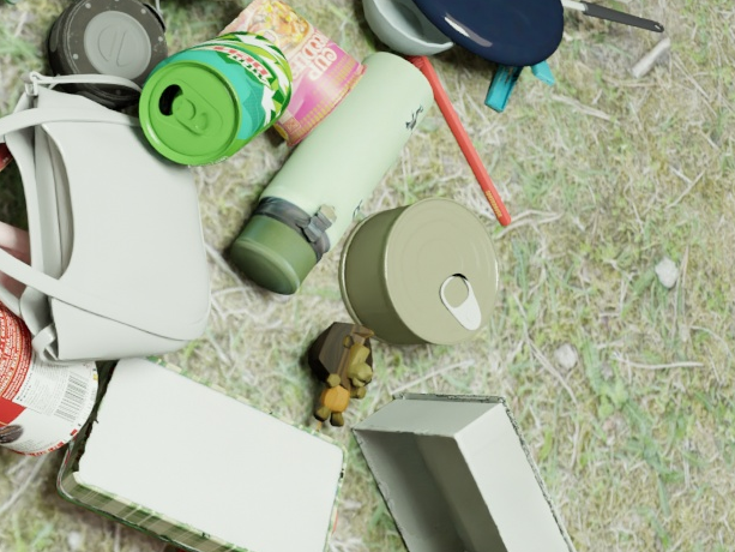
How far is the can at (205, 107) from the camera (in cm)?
82.1
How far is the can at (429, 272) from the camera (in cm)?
97.5
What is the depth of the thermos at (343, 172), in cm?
93.7
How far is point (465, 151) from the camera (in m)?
1.060
